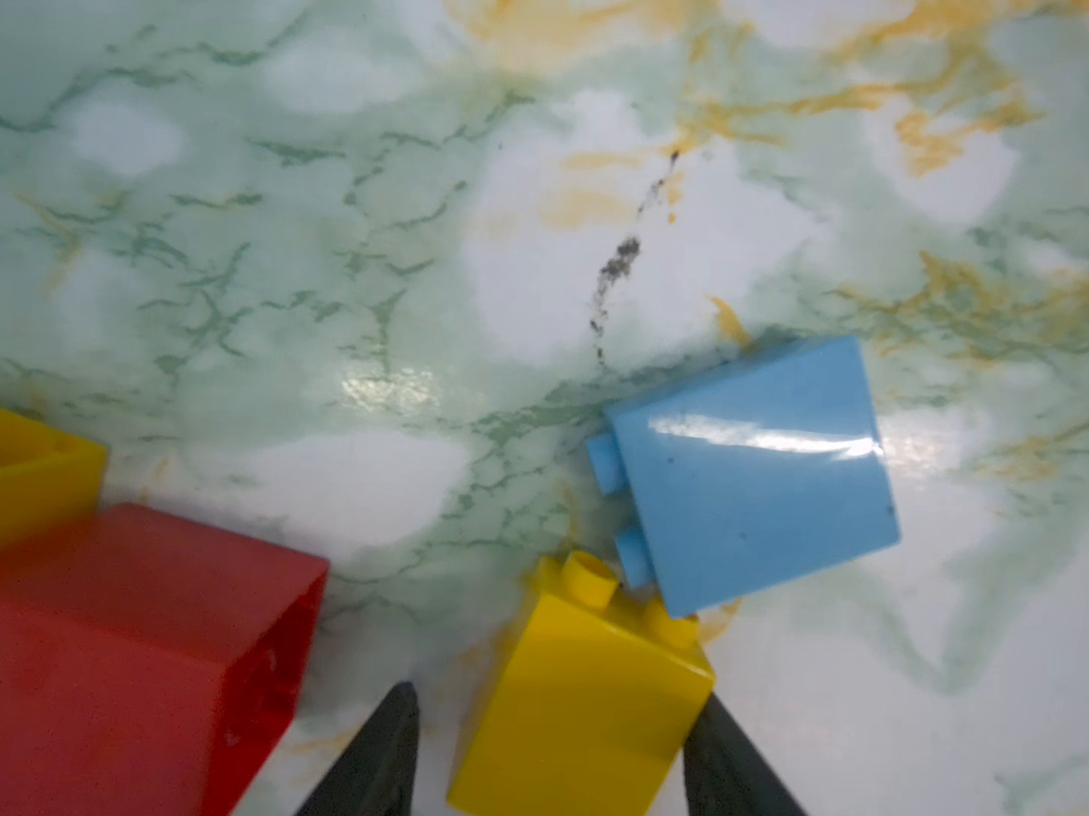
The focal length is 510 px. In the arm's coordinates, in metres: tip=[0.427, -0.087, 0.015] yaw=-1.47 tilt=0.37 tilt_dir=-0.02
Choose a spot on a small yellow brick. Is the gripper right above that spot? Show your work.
Small yellow brick: pixel (575, 728)
Where the gripper would land: (540, 710)
Error right in the image ≈ 0.005 m
Error up in the image ≈ 0.008 m (measured parallel to the ground, though from here the point appears below the landing spot)
Image right, in the arm's axes = (cos(yaw), sin(yaw)) = (cos(-1.47), sin(-1.47)) = (0.101, -0.995)
Image up, in the arm's axes = (-sin(yaw), cos(yaw)) = (0.995, 0.101)
Move = error right × image right + error up × image up = 0.005 × (0.101, -0.995) + 0.008 × (0.995, 0.101) = (0.008, -0.004) m
Goal = tip + move = (0.427, -0.087) + (0.008, -0.004) = (0.435, -0.091) m
Length of the move = √(0.008² + (-0.004)²) = 0.009 m
Lined up (within 0.02 m)? 0.009 < 0.02, so yes
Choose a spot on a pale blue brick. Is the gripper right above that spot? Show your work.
Pale blue brick: pixel (748, 476)
Where the gripper would land: (540, 710)
Error right in the image ≈ 0.031 m
Error up in the image ≈ 0.044 m
Image right, in the arm's axes = (cos(yaw), sin(yaw)) = (cos(-1.47), sin(-1.47)) = (0.101, -0.995)
Image up, in the arm's axes = (-sin(yaw), cos(yaw)) = (0.995, 0.101)
Move = error right × image right + error up × image up = 0.031 × (0.101, -0.995) + 0.044 × (0.995, 0.101) = (0.047, -0.026) m
Goal = tip + move = (0.427, -0.087) + (0.047, -0.026) = (0.474, -0.113) m
Length of the move = √(0.047² + (-0.026)²) = 0.054 m
Lined up (within 0.02 m)? 0.054 ≥ 0.02, so no
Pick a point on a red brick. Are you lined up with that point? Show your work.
Red brick: pixel (100, 679)
Where the gripper would land: (540, 710)
Error right in the image ≈ -0.059 m
Error up in the image ≈ 0.022 m
Image right, in the arm's axes = (cos(yaw), sin(yaw)) = (cos(-1.47), sin(-1.47)) = (0.101, -0.995)
Image up, in the arm's axes = (-sin(yaw), cos(yaw)) = (0.995, 0.101)
Move = error right × image right + error up × image up = -0.059 × (0.101, -0.995) + 0.022 × (0.995, 0.101) = (0.016, 0.061) m
Goal = tip + move = (0.427, -0.087) + (0.016, 0.061) = (0.443, -0.026) m
Length of the move = √(0.016² + 0.061²) = 0.063 m
Lined up (within 0.02 m)? 0.063 ≥ 0.02, so no
